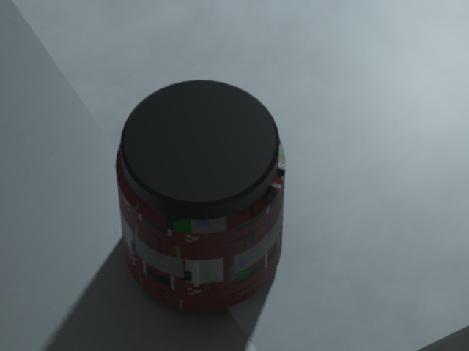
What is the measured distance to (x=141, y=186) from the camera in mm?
806

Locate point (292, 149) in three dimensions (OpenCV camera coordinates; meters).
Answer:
(0.033, -0.015, 0.943)

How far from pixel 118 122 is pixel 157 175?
0.15 m

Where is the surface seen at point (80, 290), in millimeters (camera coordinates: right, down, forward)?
(-84, 63, 888)

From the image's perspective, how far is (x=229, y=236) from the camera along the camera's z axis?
32.25 inches

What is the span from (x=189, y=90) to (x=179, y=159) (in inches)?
1.74

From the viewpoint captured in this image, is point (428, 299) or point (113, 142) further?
point (113, 142)

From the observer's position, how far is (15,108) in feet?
3.15

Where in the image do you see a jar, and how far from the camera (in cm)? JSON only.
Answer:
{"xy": [201, 194], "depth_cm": 80.1}

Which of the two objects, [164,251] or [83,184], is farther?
[83,184]

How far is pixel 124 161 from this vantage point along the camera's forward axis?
81.5cm

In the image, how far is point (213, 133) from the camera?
2.700 feet

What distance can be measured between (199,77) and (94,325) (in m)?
0.18

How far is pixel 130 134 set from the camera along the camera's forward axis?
0.82m

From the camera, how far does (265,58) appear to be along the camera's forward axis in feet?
3.22

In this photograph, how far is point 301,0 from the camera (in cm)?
100.9

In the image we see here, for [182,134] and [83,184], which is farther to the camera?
[83,184]

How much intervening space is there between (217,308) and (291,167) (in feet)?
0.35
